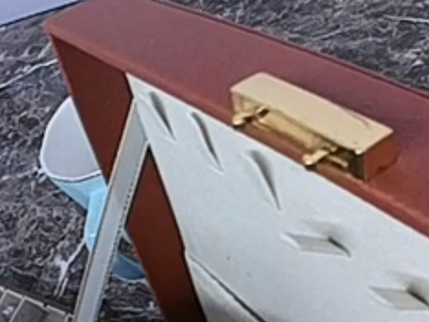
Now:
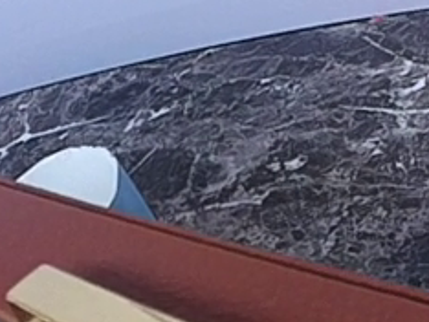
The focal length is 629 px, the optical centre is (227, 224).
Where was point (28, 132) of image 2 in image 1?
hidden
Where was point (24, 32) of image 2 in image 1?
out of view
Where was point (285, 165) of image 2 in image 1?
hidden
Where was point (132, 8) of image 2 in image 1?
out of view
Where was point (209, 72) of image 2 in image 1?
out of view
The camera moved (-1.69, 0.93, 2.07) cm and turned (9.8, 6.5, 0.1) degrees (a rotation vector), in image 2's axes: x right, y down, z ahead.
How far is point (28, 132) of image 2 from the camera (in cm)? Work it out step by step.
Same point in image 1: hidden, so can't triangulate
Depth ≈ 60.8 cm
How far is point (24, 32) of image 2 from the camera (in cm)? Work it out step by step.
Same point in image 1: out of view, so can't triangulate
Depth ≈ 65.0 cm
